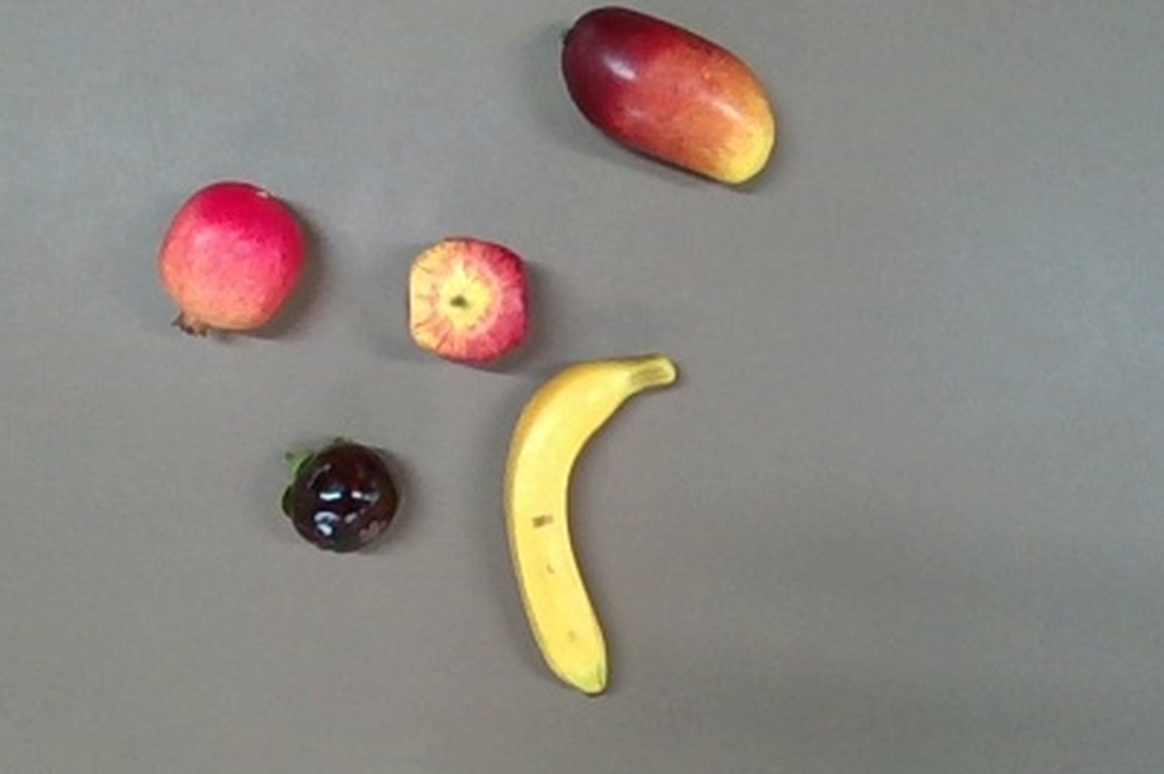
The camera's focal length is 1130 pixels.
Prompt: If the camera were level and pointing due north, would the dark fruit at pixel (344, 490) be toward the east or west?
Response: west

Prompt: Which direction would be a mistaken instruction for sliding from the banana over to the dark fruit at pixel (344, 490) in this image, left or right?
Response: right

